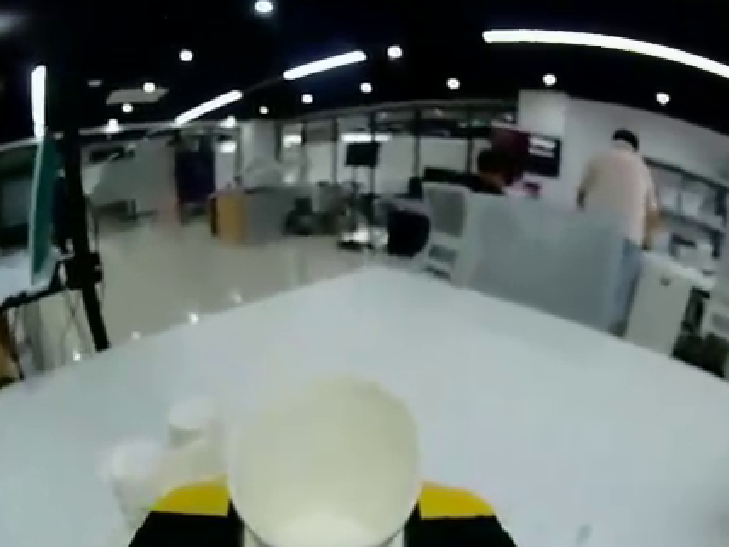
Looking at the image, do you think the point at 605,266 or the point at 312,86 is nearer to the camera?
the point at 605,266

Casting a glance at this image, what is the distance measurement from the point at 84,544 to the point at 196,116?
20.209 ft

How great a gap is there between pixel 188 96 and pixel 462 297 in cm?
581.8

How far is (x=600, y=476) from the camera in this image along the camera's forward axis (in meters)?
0.305

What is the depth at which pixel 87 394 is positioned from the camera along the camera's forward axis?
1.246 feet

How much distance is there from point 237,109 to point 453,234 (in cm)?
479.6

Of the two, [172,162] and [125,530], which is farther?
[172,162]

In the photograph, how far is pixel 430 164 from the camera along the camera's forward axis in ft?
18.012

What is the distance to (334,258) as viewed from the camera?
4489mm

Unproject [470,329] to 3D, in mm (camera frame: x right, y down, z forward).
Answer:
(213, 106, 690)

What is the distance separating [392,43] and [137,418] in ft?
15.063

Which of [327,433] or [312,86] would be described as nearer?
[327,433]

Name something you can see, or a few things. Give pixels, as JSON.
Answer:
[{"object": "held cup", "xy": [324, 472]}]

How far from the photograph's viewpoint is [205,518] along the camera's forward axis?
7.1 cm

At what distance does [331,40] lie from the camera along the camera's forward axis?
371.3 centimetres

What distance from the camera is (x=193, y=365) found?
49.4cm

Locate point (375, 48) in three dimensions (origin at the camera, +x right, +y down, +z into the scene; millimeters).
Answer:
(228, -2824, 3888)

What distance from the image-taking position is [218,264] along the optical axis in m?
4.175
